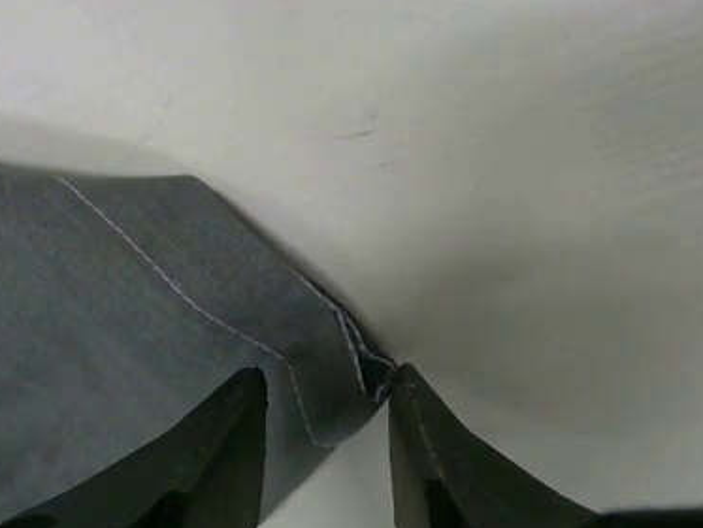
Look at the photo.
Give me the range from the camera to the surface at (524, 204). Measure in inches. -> 4.9
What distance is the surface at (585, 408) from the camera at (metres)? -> 0.135
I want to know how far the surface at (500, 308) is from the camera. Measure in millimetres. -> 135
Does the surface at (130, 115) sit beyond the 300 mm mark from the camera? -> no
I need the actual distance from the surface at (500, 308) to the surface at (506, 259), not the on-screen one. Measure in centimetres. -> 1.0
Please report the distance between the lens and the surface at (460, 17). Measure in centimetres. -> 11.9
